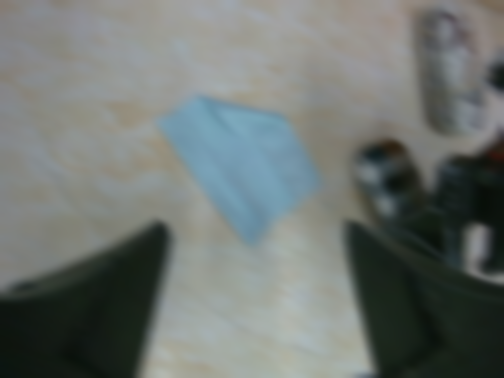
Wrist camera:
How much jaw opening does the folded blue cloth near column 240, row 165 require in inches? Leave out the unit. 4.2
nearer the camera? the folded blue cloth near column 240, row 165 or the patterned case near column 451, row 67 folded blue cloth
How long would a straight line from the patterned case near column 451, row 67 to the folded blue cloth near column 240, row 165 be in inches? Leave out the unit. 10.1
